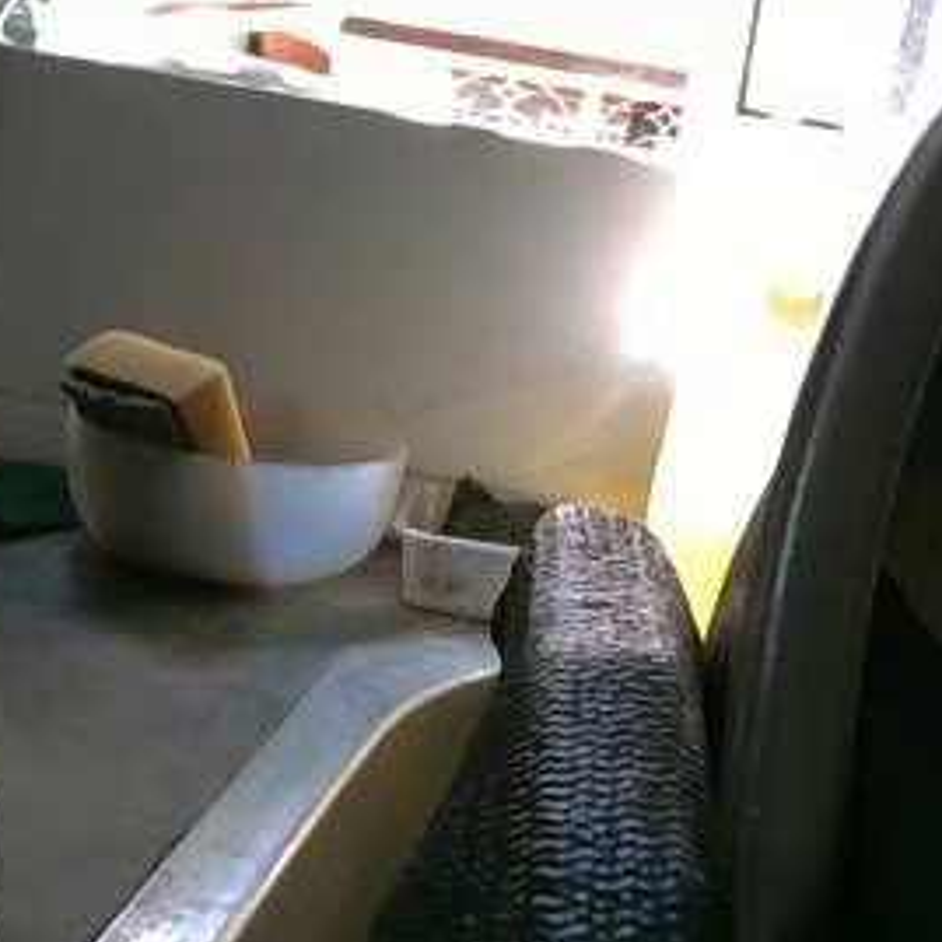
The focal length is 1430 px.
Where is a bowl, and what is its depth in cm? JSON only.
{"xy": [295, 516], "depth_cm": 54.9}
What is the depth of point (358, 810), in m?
0.430
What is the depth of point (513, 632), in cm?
8.1
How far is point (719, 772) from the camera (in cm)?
7.0
